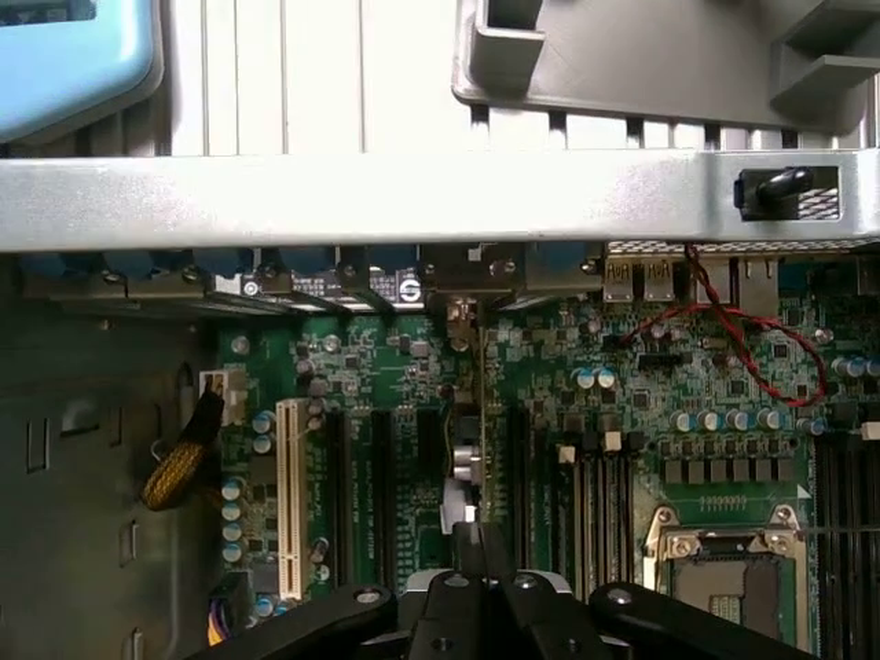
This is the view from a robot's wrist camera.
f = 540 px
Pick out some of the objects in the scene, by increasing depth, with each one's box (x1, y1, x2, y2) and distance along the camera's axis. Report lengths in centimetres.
1. green expansion card: [220, 297, 880, 650]; 24.8 cm
2. gray plastic tray: [452, 0, 880, 135]; 25.1 cm

